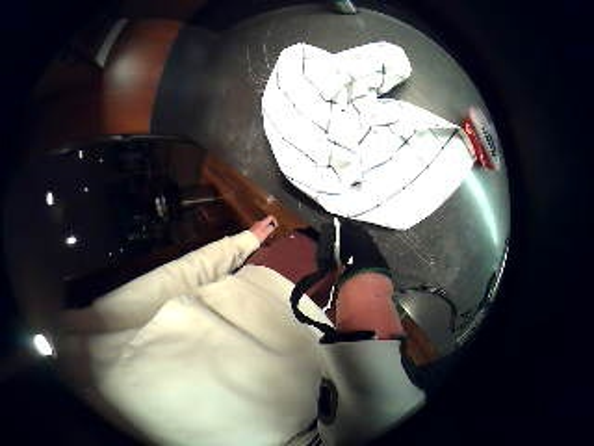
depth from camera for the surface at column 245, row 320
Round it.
22cm
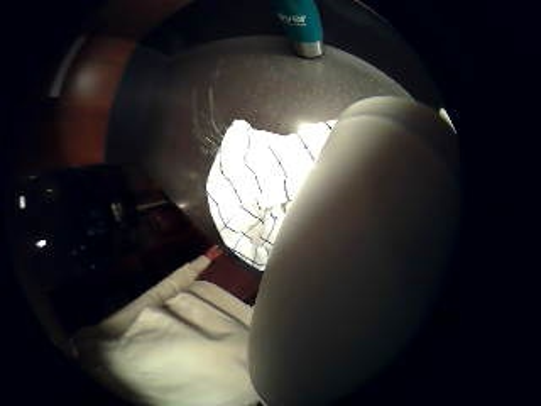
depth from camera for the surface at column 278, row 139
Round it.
23cm
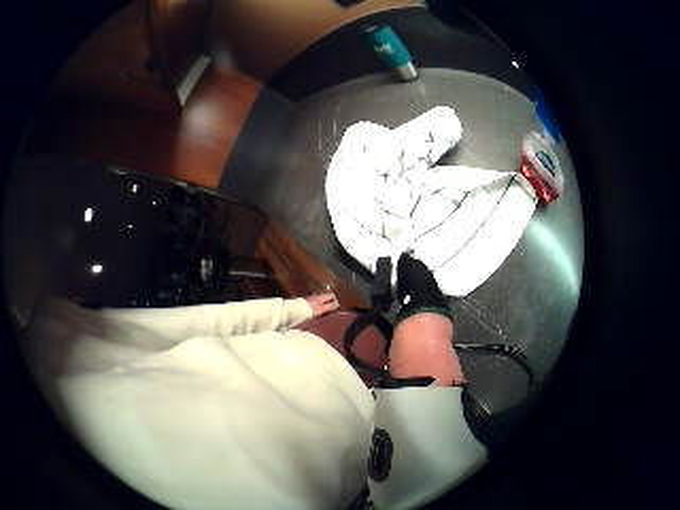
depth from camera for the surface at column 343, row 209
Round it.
34cm
